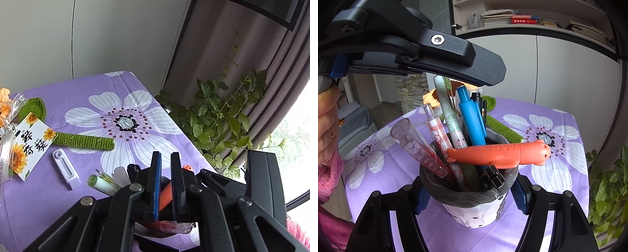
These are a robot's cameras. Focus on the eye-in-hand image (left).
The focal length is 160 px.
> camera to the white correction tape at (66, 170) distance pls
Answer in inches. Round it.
9 in
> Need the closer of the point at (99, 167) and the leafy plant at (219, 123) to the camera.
the point at (99, 167)
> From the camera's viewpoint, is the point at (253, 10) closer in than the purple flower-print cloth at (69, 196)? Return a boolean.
false
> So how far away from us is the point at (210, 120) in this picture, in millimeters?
588 mm
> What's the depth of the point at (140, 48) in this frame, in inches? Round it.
27 in
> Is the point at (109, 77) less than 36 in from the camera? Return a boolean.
true
